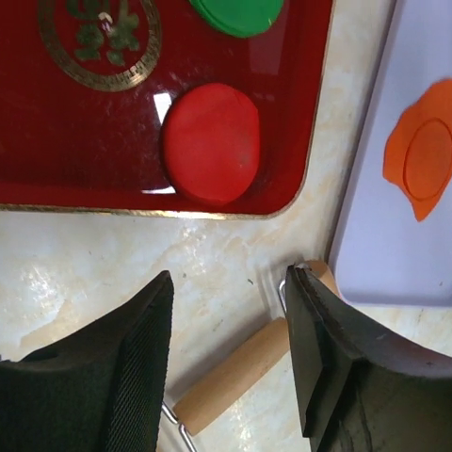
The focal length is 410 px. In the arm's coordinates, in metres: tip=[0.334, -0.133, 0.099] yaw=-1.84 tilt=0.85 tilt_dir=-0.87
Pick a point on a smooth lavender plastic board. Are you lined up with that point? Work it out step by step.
Smooth lavender plastic board: pixel (404, 261)
Spot straight below the gripper: (150, 235)
Offset right in the image: about 0.233 m
Offset up in the image: about -0.051 m
Image right, in the arm's axes = (cos(yaw), sin(yaw)) = (cos(-1.84), sin(-1.84)) = (-0.266, -0.964)
Image up, in the arm's axes = (-sin(yaw), cos(yaw)) = (0.964, -0.266)
Move = offset right * image right + offset up * image up = 0.233 * (-0.266, -0.964) + (-0.051) * (0.964, -0.266) = (-0.111, -0.211) m
Target = tip + move = (0.334, -0.133) + (-0.111, -0.211) = (0.223, -0.344) m
Length of the move = sqrt((-0.111)^2 + (-0.211)^2) = 0.238 m
Lined up (within 0.02 m)? 0.238 >= 0.02, so no
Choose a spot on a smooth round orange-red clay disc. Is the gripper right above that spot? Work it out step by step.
Smooth round orange-red clay disc: pixel (210, 131)
Spot straight below the gripper: (150, 235)
Offset right in the image: about 0.029 m
Offset up in the image: about 0.055 m
Image right, in the arm's axes = (cos(yaw), sin(yaw)) = (cos(-1.84), sin(-1.84)) = (-0.266, -0.964)
Image up, in the arm's axes = (-sin(yaw), cos(yaw)) = (0.964, -0.266)
Move = offset right * image right + offset up * image up = 0.029 * (-0.266, -0.964) + 0.055 * (0.964, -0.266) = (0.045, -0.043) m
Target = tip + move = (0.334, -0.133) + (0.045, -0.043) = (0.379, -0.176) m
Length of the move = sqrt(0.045^2 + (-0.043)^2) = 0.062 m
Lined up (within 0.02 m)? 0.062 >= 0.02, so no
